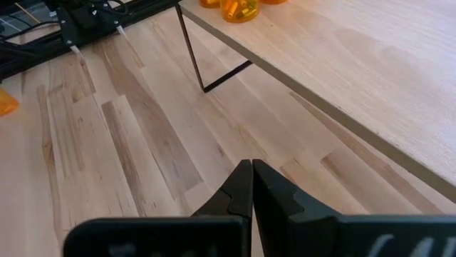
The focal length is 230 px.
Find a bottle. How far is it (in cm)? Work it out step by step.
Location: (247, 11)
Endpoints: (221, 11), (258, 11)
Span in pixels = 258 − 221 = 37 px
Physical span ≈ 3.6 cm
Depth = focal length × physical span ÷ span in pixels = 230 × 3.6 ÷ 37 = 22.4 cm
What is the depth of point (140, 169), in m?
0.315
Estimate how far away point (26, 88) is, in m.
0.453
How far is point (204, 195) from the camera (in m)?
0.283
